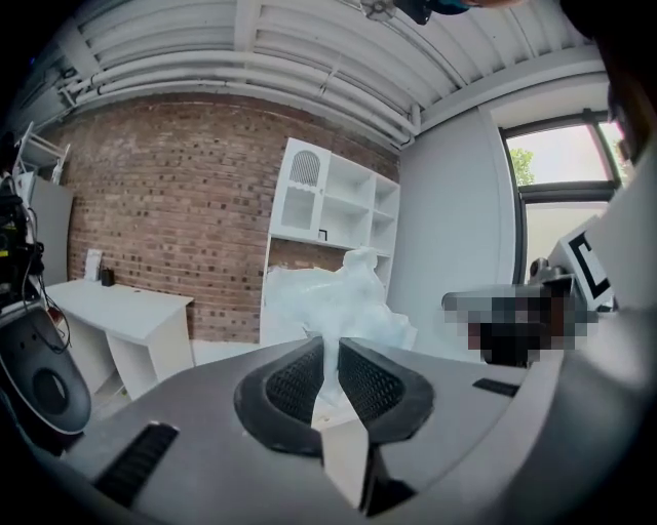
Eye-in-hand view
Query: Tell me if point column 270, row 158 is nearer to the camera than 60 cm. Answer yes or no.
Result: no
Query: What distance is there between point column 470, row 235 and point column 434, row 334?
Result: roughly 85.4 cm
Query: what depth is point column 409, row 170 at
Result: roughly 148.0 cm
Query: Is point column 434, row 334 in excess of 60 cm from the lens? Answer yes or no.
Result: yes
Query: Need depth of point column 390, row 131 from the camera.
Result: roughly 118.1 cm
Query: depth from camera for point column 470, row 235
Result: roughly 92.8 cm
